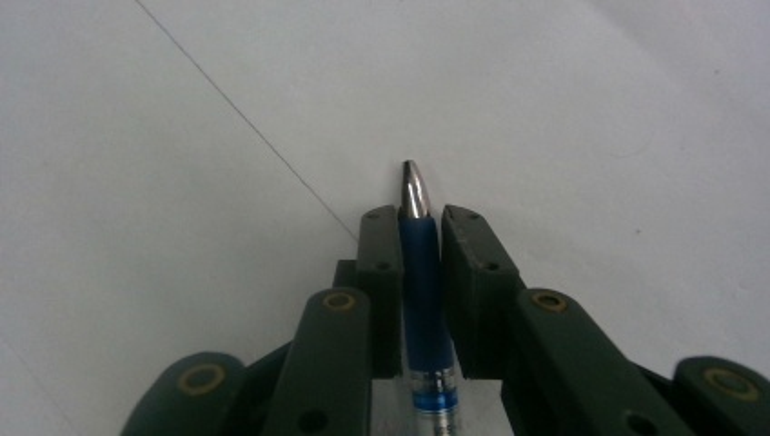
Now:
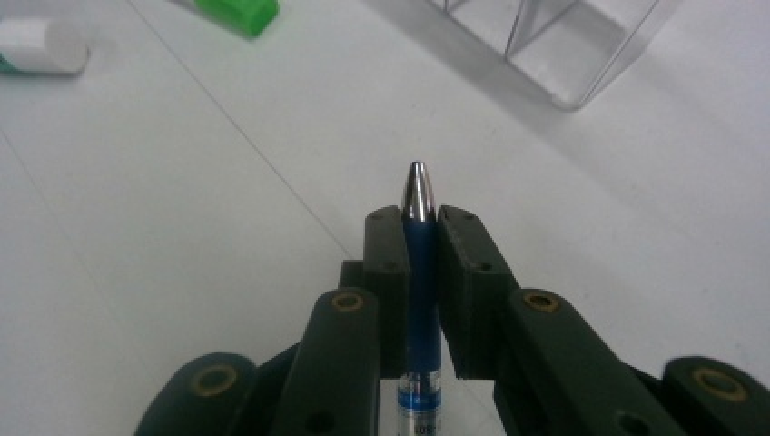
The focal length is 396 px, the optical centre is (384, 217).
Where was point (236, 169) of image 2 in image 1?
[120, 45]
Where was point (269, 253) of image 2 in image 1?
[180, 174]
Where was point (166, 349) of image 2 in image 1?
[37, 317]
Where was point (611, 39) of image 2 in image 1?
out of view
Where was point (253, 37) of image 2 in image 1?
out of view
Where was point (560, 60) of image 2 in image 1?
out of view
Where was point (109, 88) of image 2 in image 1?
out of view
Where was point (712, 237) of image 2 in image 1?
out of view
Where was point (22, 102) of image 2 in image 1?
out of view
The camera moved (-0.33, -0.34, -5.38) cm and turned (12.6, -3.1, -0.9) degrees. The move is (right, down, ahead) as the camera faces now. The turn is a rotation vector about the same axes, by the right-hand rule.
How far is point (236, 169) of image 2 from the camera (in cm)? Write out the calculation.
Same point in image 1: (120, 45)
Lens distortion: small
Corrected for the turn = (120, 45) rotated by (-12.6, 3.1, 0.9) degrees = (168, 141)
Disparity in x = 168 - 236 = -68 px
Pixels from centre = 168 - 384 = -216 px
Depth = (focal length × move right - pixels from centre × move ahead) / disparity = (396 × (-0.33) - (-216) × (-5.38)) / (-68) = (-130.68 - 1162.08) / (-68) = -1292.76 / (-68) = 19.0 cm
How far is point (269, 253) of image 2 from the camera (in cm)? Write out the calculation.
Same point in image 1: (180, 174)
Lens distortion: small
Corrected for the turn = (180, 174) rotated by (-12.6, 3.1, 0.9) degrees = (207, 258)
Disparity in x = 207 - 269 = -62 px
Pixels from centre = 207 - 384 = -177 px
Depth = (focal length × move right - pixels from centre × move ahead) / disparity = (396 × (-0.33) - (-177) × (-5.38)) / (-62) = (-130.68 - 952.26) / (-62) = -1082.94 / (-62) = 17.5 cm
